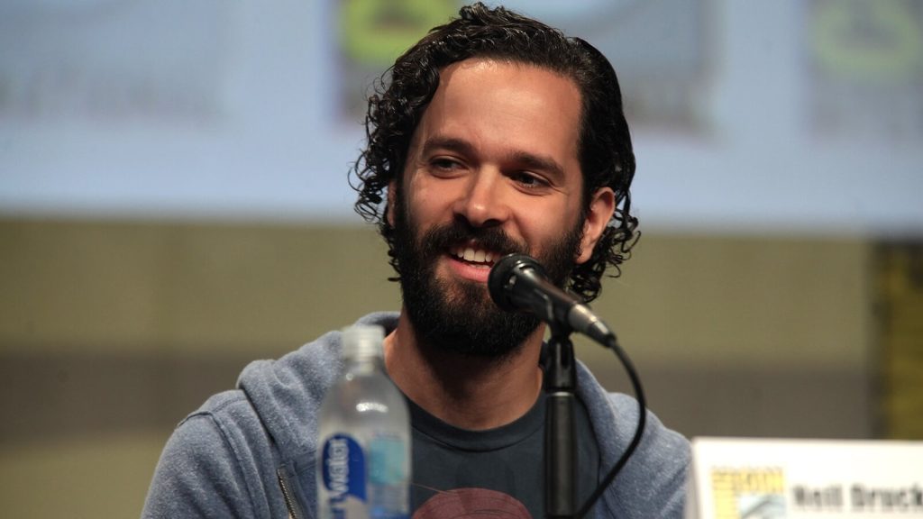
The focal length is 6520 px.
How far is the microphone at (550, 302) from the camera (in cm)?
431.3
